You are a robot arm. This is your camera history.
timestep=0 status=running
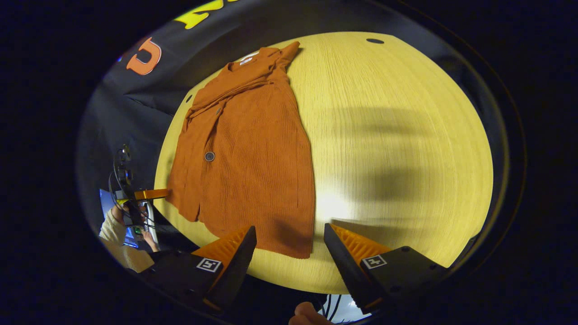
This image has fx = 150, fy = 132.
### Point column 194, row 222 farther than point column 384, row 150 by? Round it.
0.12 metres

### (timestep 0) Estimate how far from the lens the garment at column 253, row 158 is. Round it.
0.22 metres

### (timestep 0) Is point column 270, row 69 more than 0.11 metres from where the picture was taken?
yep

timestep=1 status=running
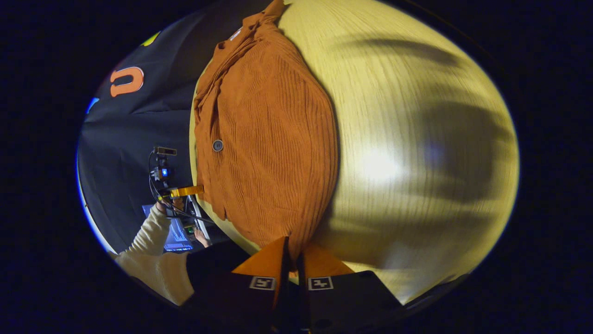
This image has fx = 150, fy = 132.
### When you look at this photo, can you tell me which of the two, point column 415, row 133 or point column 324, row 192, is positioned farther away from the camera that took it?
point column 324, row 192

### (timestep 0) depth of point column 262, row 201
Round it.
0.19 metres

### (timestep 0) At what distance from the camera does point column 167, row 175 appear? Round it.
0.42 metres

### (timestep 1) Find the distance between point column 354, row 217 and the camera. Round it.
0.10 metres

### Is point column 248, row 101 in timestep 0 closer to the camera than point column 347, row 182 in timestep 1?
nope

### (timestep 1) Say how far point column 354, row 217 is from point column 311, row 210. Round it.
0.03 metres

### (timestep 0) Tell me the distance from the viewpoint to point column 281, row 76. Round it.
0.24 metres

